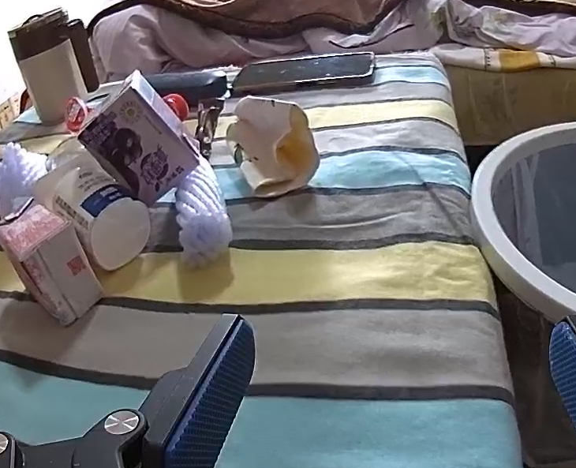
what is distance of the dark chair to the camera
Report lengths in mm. dark chair not found
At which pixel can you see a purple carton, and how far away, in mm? (138, 151), 297 millimeters
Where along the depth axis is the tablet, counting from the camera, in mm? 515 millimeters
